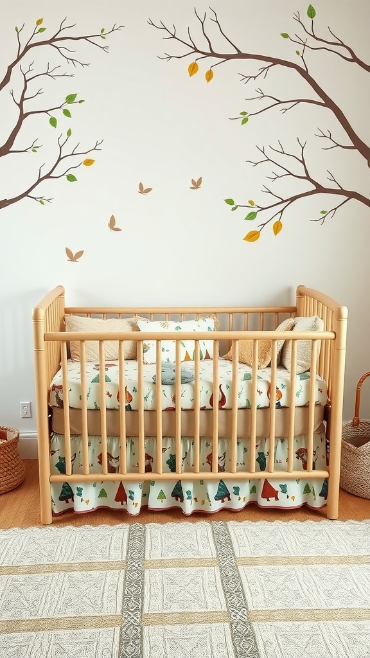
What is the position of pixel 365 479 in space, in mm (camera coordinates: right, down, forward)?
(796, 663, 2594)

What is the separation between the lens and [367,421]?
2.96 metres

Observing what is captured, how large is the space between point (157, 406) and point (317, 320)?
77cm

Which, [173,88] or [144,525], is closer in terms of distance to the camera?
[144,525]

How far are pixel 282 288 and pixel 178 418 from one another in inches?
42.3

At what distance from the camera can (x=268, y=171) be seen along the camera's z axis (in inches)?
117

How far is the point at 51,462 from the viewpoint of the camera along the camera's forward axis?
95.6 inches

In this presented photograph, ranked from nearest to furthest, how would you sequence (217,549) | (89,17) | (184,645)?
(184,645)
(217,549)
(89,17)

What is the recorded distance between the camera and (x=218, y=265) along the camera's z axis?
305 centimetres

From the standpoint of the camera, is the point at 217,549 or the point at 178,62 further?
the point at 178,62

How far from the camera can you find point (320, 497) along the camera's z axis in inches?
97.7

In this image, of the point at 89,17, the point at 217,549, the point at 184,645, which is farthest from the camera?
the point at 89,17

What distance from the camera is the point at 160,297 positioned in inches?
121

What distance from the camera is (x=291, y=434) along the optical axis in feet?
7.85

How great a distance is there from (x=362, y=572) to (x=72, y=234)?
2.01m

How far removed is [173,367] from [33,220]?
1100 millimetres

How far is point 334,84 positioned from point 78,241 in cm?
149

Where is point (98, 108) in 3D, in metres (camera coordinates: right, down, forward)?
(-0.42, -1.08, 2.87)

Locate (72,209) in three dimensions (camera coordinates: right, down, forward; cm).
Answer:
(-56, -60, 296)

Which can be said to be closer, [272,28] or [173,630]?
[173,630]

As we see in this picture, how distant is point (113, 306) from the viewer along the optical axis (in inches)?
121

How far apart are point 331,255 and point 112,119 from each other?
1305mm

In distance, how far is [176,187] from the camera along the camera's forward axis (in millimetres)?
2965
